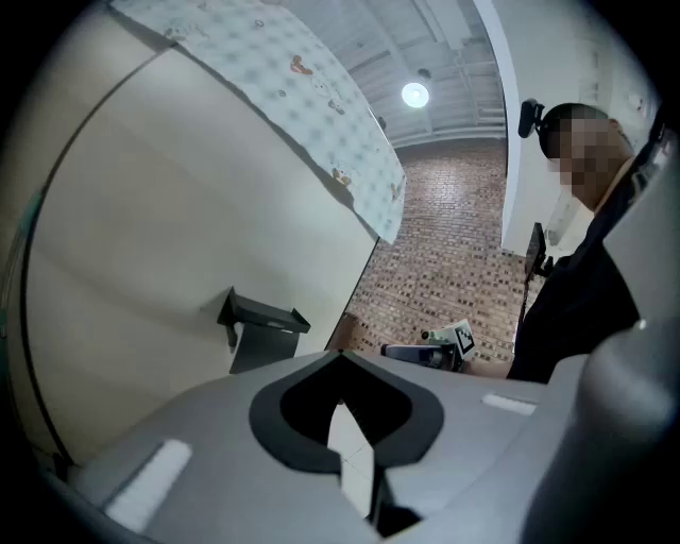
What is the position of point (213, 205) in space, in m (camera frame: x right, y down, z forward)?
(-0.228, -0.118, 0.236)

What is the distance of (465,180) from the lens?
1898 millimetres

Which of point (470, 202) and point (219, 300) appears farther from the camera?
point (470, 202)

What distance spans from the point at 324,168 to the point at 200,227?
0.995 feet

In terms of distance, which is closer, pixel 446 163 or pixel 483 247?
pixel 483 247

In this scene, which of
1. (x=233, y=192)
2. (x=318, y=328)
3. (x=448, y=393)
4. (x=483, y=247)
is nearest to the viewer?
(x=448, y=393)

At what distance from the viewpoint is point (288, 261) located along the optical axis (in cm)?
36.5

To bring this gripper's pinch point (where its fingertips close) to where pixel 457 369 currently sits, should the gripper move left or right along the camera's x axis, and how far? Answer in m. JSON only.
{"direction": "right", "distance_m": 0.208}

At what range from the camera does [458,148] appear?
2149mm

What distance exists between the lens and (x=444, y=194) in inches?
80.33

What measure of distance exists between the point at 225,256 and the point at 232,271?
32mm

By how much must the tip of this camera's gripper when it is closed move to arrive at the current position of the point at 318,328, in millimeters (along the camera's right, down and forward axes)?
(-70, 125, 359)

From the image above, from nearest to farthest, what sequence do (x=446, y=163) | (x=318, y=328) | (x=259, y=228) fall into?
(x=259, y=228)
(x=318, y=328)
(x=446, y=163)

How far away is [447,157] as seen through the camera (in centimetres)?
222.8

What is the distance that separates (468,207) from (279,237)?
2.508m

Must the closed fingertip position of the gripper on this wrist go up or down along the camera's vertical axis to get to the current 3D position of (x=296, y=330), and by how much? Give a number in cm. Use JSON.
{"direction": "down", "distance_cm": 8.3}

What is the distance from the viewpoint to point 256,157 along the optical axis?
26.4cm

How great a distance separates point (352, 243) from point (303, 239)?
174 mm

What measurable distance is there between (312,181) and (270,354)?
0.412 meters

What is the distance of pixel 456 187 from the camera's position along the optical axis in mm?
1957

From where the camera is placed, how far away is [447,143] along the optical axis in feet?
7.621

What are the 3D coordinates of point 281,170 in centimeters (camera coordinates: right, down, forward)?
(-12.5, -21.8, 30.4)

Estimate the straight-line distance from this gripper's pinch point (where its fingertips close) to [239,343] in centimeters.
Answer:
26.1

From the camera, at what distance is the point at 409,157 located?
9.106 ft

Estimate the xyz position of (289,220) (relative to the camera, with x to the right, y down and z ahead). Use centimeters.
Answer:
(-11.1, -11.4, 34.5)

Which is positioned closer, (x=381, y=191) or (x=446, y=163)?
(x=381, y=191)

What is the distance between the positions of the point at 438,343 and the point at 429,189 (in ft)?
9.099
